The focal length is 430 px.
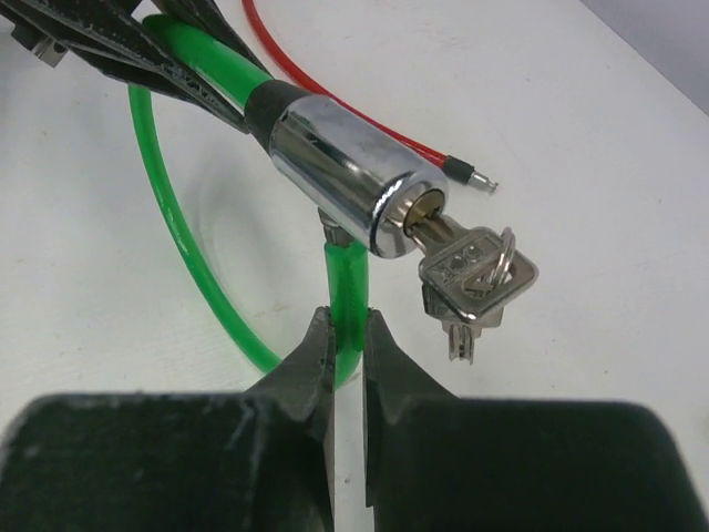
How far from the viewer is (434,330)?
0.29 m

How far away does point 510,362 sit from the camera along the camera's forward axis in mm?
284

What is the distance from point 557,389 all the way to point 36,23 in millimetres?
327

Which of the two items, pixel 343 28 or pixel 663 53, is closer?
pixel 343 28

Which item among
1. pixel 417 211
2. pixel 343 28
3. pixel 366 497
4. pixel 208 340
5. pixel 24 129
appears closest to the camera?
pixel 417 211

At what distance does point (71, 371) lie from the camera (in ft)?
0.82

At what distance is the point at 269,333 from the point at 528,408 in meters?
0.26

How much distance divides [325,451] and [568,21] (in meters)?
0.65

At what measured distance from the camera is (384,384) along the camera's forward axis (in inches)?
3.32

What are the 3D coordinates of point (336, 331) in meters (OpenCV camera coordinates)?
(-0.006, 0.020, 0.138)

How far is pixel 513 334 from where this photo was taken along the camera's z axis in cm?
29.6

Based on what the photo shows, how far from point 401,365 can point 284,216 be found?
25.1 centimetres

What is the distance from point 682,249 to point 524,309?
165 millimetres

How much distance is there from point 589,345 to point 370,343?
0.812ft

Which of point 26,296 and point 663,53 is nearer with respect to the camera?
point 26,296

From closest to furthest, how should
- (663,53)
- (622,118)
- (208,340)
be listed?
(208,340) → (622,118) → (663,53)

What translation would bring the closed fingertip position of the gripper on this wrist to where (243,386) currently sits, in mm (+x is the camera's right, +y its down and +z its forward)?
(-66, 52, 108)

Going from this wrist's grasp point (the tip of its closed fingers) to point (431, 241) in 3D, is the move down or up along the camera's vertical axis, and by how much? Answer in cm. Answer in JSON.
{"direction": "up", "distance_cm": 2.4}

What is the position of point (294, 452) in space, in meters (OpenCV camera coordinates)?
(-0.007, 0.021, 0.050)

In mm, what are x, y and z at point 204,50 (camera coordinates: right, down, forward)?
(-50, -72, 140)

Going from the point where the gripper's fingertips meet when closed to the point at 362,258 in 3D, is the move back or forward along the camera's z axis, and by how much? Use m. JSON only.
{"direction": "back", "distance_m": 0.025}

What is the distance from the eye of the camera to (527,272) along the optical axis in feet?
0.30

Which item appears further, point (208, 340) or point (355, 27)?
point (355, 27)

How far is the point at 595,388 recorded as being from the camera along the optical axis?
0.28 m

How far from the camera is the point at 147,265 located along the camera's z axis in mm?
294

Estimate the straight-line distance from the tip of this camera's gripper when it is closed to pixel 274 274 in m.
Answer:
0.16

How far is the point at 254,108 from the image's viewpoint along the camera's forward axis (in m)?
0.11
